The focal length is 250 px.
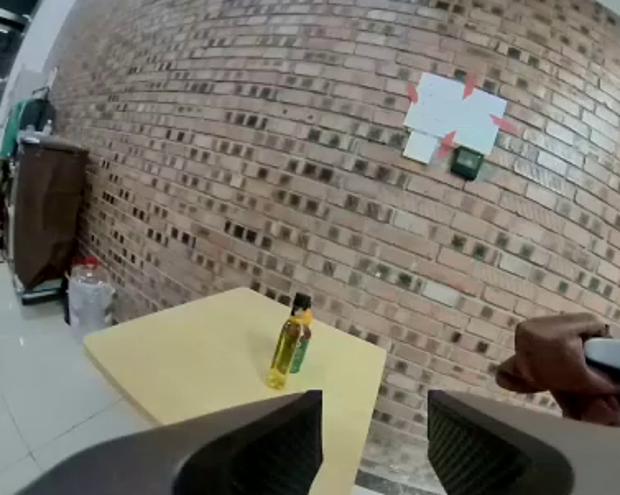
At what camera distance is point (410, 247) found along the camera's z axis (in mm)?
754

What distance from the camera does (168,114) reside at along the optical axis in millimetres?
1166

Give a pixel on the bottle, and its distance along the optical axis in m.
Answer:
[288, 344], 0.489 m

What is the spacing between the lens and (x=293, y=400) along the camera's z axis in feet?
0.272

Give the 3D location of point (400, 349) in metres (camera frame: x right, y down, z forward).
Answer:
(0.307, 0.358, 0.778)

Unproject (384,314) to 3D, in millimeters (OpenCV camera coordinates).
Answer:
(247, 230, 796)

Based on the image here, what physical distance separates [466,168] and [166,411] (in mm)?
951

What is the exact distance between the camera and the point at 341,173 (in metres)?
0.834

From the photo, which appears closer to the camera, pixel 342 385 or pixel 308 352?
pixel 342 385

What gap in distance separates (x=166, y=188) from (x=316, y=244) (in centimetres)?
81.5

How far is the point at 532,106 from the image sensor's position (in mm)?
568

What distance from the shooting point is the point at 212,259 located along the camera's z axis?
1065 millimetres

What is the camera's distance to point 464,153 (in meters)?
0.663

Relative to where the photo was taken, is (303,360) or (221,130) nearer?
(303,360)

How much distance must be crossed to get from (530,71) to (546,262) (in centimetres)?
68.2

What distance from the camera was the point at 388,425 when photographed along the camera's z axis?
80.4 centimetres

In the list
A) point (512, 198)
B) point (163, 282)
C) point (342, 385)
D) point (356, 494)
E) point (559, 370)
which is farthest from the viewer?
point (163, 282)

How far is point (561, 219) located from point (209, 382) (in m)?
1.083
